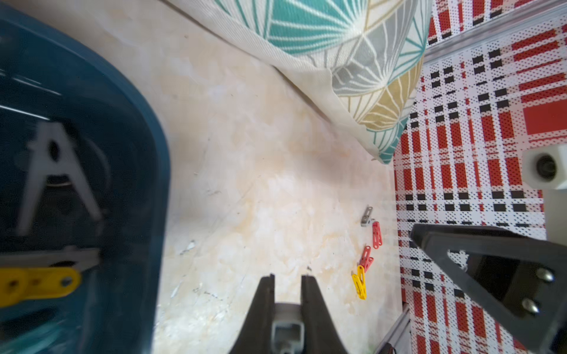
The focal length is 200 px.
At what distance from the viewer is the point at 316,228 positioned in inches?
11.87

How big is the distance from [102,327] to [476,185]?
768 millimetres

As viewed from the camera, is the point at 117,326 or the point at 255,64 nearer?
the point at 117,326

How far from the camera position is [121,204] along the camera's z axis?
0.123 metres

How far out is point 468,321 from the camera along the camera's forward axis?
52.8 centimetres

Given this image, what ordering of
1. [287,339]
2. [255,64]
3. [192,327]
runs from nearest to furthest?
[287,339]
[192,327]
[255,64]

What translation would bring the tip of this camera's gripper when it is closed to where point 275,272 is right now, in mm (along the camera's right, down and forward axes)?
(-12, 56, 139)

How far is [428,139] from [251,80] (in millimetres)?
646

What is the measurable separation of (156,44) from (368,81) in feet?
0.621

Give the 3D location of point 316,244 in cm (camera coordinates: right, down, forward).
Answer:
(4.4, 9.7, 29.7)

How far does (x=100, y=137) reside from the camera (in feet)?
0.399

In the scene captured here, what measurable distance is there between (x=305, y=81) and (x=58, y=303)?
24.3cm

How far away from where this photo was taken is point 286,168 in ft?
0.861

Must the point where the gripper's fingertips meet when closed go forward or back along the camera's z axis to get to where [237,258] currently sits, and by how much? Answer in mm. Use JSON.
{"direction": "forward", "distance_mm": 103}

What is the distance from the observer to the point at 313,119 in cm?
32.1

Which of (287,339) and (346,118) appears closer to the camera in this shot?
(287,339)

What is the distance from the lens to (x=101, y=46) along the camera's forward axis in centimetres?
13.5

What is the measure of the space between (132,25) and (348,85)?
18.3 centimetres

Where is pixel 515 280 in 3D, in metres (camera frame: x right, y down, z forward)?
(0.167, 0.072, 0.144)

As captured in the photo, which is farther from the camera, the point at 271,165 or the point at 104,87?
the point at 271,165

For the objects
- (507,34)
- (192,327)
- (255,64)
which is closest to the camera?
(192,327)

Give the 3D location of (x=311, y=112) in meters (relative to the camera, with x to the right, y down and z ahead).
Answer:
(0.041, -0.093, 0.319)

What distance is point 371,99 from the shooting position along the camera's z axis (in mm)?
218

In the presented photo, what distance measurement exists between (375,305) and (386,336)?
0.107 m

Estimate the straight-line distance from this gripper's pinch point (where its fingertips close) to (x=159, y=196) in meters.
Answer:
0.073

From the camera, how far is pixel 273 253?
234mm

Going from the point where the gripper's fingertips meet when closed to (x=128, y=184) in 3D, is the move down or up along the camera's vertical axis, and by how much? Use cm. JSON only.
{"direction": "up", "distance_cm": 4.5}
